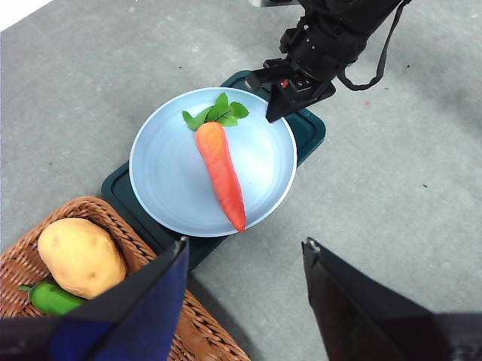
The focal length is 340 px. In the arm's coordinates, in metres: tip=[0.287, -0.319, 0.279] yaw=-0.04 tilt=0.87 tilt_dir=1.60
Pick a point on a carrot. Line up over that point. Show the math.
Carrot: pixel (221, 170)
Spot straight below the gripper: (269, 333)
Gap right in the image ≈ -0.048 m
Gap up in the image ≈ 0.167 m
Image right, in the arm's axes = (cos(yaw), sin(yaw)) = (cos(-0.04), sin(-0.04)) = (0.999, -0.040)
Image up, in the arm's axes = (-sin(yaw), cos(yaw)) = (0.040, 0.999)
Move = gap right × image right + gap up × image up = -0.048 × (0.999, -0.040) + 0.167 × (0.040, 0.999) = (-0.041, 0.169) m
Goal = tip + move = (0.287, -0.319) + (-0.041, 0.169) = (0.246, -0.150) m
Length of the move = √((-0.041)² + 0.169²) = 0.174 m
Lined up before the move (within 0.02 m)? 0.174 ≥ 0.02, so no
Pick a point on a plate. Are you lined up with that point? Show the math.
Plate: pixel (170, 173)
Spot straight below the gripper: (269, 333)
Gap right in the image ≈ -0.116 m
Gap up in the image ≈ 0.182 m
Image right, in the arm's axes = (cos(yaw), sin(yaw)) = (cos(-0.04), sin(-0.04)) = (0.999, -0.040)
Image up, in the arm's axes = (-sin(yaw), cos(yaw)) = (0.040, 0.999)
Move = gap right × image right + gap up × image up = -0.116 × (0.999, -0.040) + 0.182 × (0.040, 0.999) = (-0.109, 0.186) m
Goal = tip + move = (0.287, -0.319) + (-0.109, 0.186) = (0.178, -0.133) m
Length of the move = √((-0.109)² + 0.186²) = 0.216 m
Lined up (within 0.02 m)? 0.216 ≥ 0.02, so no
